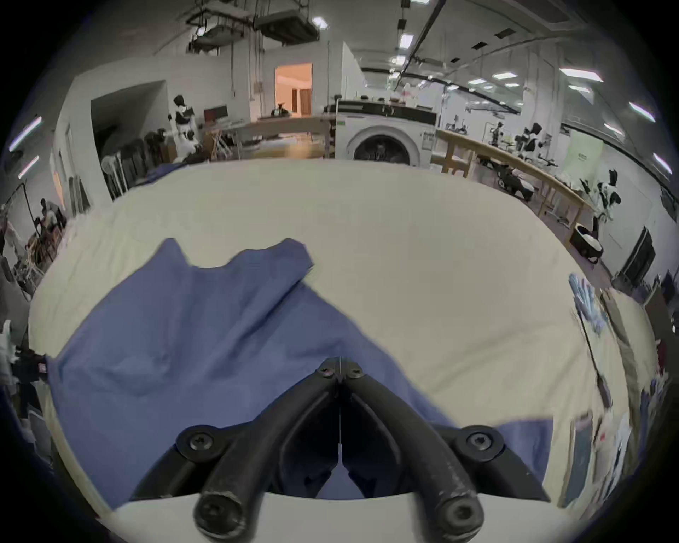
Query: Taking depth into account, what's the distance between point (239, 151) and point (456, 368)? Answer in m. Roughly is fine.
Result: 1.89 meters
Query: For this image, determine the depth of point (170, 247). Answer in m. Roughly is fine.
Result: 0.27 meters
Query: depth of point (456, 368)
Answer in m. Roughly is fine.
Result: 0.16 meters
Query: Please give distance of point (487, 338) from point (501, 304). Answer in m. Roughly is fine.
Result: 0.07 meters
Query: What's the depth of point (239, 151) in this frame? Answer in m. Roughly is fine.
Result: 1.36 meters
Query: Tell me if point (487, 338) is farther away than point (417, 255). True or false?
Result: false
Query: Say the depth of point (501, 304). Answer in m. Roughly is fine.
Result: 0.22 meters
Query: Tell me the distance between the camera and point (388, 364). Answer in m. Roughly is fine.
Result: 0.16 meters
